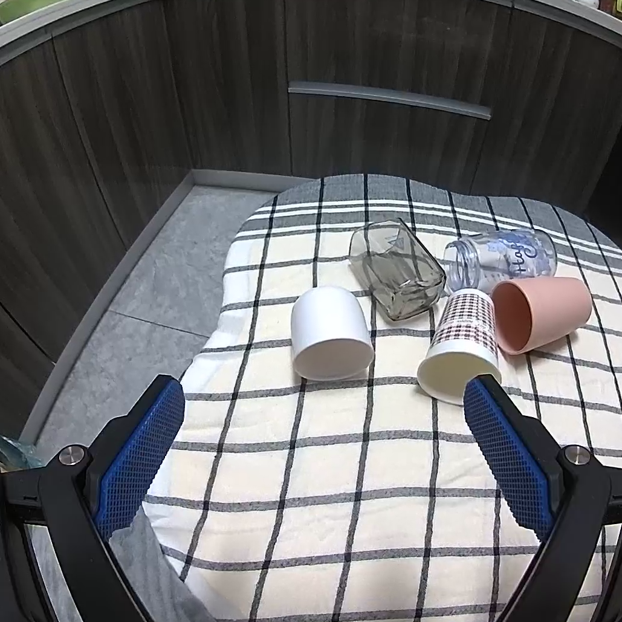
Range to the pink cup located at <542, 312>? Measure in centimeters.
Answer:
That's 30.3 centimeters.
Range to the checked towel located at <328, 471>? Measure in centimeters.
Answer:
That's 27.4 centimeters.
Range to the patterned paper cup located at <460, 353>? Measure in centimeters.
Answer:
That's 27.5 centimeters.
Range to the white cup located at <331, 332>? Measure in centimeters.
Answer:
That's 28.8 centimeters.
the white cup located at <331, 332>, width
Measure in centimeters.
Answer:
Around 6.5 centimeters, I'd say.
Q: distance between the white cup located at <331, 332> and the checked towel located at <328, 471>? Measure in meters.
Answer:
Estimated: 0.117 meters.
